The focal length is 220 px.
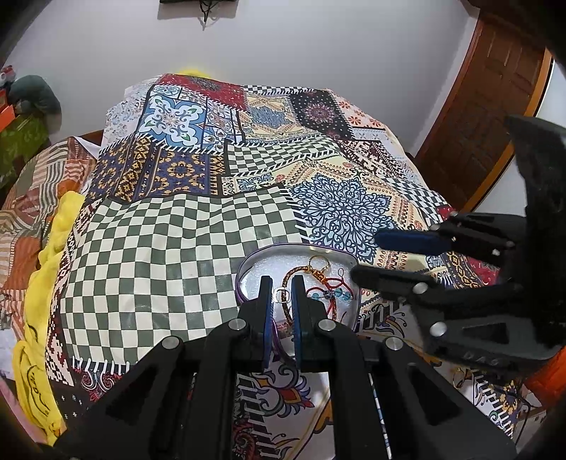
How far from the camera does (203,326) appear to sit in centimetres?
15.5

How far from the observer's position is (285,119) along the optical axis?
543 millimetres

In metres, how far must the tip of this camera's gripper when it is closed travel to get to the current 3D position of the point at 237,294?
0.055

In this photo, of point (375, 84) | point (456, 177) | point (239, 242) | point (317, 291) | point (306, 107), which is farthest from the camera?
point (456, 177)

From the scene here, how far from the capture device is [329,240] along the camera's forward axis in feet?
0.722

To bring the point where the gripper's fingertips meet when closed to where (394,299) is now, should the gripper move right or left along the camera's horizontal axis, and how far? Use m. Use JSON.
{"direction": "right", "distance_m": 0.064}

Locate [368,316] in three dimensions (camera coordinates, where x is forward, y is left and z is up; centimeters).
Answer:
(17.0, -7.4, -7.7)

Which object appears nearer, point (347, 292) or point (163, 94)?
point (347, 292)

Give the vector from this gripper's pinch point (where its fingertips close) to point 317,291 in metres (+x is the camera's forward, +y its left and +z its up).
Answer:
(0.037, -0.027, -0.015)

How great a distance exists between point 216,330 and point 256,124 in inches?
19.11

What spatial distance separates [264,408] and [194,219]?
191 mm

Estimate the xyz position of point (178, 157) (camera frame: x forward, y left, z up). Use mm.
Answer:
(303, 166, 112)

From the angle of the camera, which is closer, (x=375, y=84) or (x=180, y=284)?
(x=180, y=284)

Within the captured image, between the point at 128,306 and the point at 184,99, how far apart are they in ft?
1.303

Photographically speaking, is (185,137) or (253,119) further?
(253,119)

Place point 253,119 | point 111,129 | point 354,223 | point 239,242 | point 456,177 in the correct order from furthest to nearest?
point 456,177, point 253,119, point 111,129, point 354,223, point 239,242

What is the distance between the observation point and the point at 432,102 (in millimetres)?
1429

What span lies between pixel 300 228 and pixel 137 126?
32.7 cm

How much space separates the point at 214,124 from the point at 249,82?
3.144 feet

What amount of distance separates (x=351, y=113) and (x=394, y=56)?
45.70 inches

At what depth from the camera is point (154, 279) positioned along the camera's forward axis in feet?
0.516

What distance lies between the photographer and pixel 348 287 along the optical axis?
6.67 inches

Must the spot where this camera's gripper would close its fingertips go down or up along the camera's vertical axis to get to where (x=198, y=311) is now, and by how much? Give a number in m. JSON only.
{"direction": "down", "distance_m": 0.035}

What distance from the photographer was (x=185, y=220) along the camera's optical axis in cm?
21.0

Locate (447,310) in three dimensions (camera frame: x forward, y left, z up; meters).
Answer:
(0.077, -0.079, -0.039)

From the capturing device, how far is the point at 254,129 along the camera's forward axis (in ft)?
1.456

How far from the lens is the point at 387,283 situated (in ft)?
0.381
